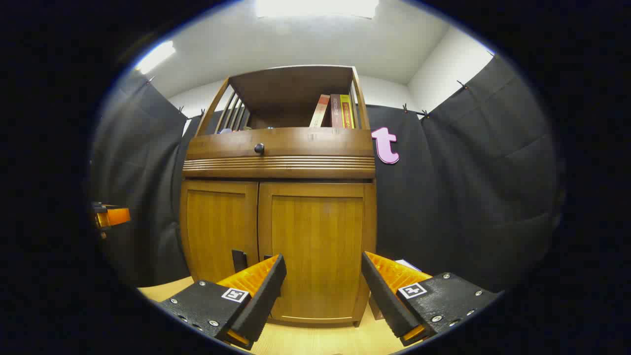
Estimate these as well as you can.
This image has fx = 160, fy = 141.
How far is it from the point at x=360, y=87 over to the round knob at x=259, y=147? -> About 47.5 cm
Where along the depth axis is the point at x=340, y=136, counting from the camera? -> About 39.6 cm
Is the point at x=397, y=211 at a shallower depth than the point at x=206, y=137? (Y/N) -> N
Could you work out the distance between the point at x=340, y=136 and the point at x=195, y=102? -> About 196.0 cm
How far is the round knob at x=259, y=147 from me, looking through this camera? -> About 35.8 cm
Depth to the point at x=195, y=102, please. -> About 123.1 cm
